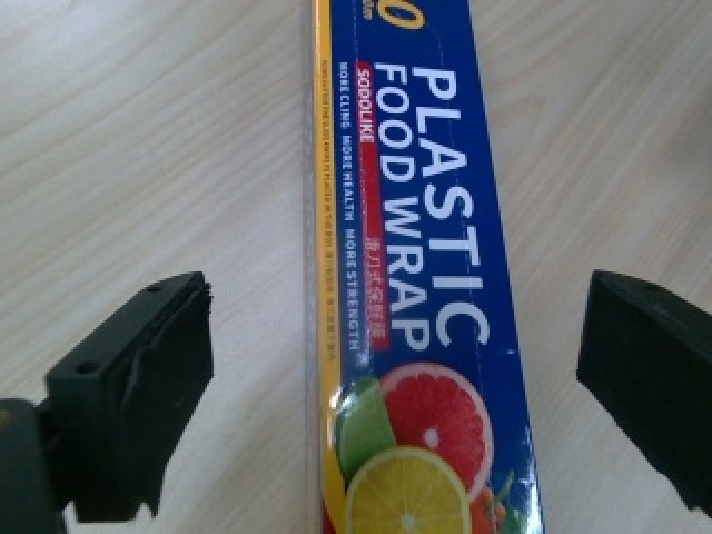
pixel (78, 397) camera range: 61 mm
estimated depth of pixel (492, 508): 106 mm
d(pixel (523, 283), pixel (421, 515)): 110 mm
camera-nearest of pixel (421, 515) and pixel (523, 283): pixel (421, 515)
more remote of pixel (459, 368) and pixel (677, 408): pixel (459, 368)
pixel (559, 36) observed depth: 234 mm
